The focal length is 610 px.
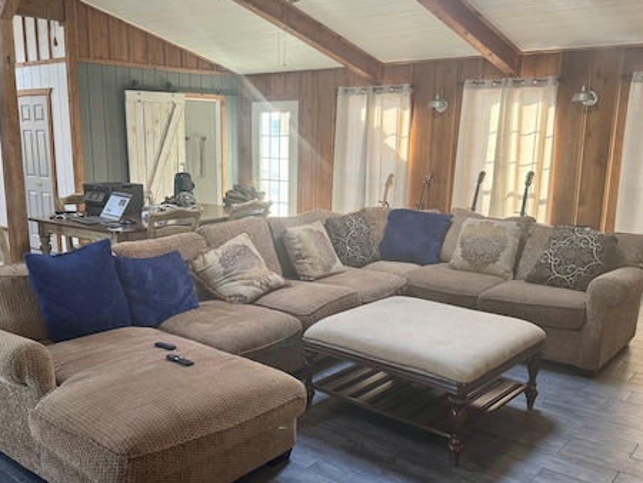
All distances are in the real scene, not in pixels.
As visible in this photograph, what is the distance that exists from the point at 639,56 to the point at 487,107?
1423 mm

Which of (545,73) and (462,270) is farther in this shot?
(545,73)

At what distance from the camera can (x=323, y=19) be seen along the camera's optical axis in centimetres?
655

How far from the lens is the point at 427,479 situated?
8.62 feet

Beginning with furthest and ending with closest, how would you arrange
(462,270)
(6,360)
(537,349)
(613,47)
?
(613,47) → (462,270) → (537,349) → (6,360)

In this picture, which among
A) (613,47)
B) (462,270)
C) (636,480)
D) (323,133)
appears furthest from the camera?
(323,133)

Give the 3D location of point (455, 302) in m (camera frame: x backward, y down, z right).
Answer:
(-4.35, 0.43, 0.93)

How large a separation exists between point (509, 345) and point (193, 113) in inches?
302

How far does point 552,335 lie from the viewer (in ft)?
13.2

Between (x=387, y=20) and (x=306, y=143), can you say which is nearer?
(x=387, y=20)

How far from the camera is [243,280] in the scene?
12.3ft

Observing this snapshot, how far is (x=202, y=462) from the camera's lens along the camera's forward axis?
2.23 meters

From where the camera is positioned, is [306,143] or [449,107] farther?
[306,143]

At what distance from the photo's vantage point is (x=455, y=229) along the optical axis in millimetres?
5049

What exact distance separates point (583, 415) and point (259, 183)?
6.27 m

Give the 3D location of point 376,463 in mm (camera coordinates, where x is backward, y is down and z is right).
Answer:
(-2746, 1003, 247)

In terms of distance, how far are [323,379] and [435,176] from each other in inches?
172

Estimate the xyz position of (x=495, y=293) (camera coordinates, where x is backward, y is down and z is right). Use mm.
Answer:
(-4180, 353, 1159)

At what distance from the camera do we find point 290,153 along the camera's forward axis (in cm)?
856

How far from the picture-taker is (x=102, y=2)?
709 centimetres

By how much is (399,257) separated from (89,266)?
2.73 m

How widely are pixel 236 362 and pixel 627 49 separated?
520 centimetres

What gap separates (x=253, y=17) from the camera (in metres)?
6.74
